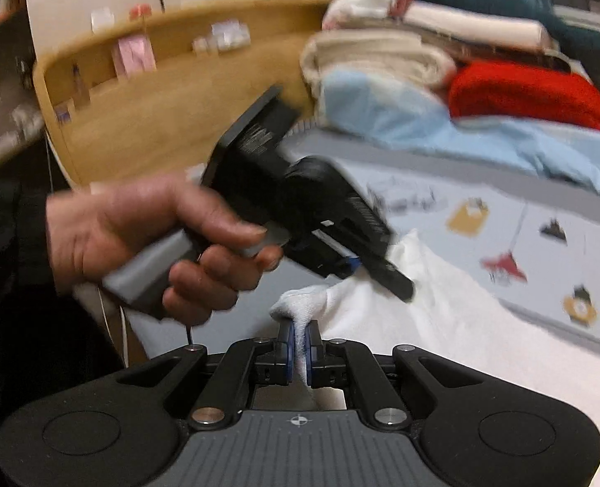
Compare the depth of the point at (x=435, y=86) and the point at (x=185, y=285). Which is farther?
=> point at (x=435, y=86)
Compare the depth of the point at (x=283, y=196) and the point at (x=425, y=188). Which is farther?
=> point at (x=425, y=188)
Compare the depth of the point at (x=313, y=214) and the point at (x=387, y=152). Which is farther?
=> point at (x=387, y=152)
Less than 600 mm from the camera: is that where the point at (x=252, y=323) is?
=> yes
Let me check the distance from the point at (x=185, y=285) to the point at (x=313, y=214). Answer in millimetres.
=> 105
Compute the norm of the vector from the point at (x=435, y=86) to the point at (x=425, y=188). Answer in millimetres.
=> 452
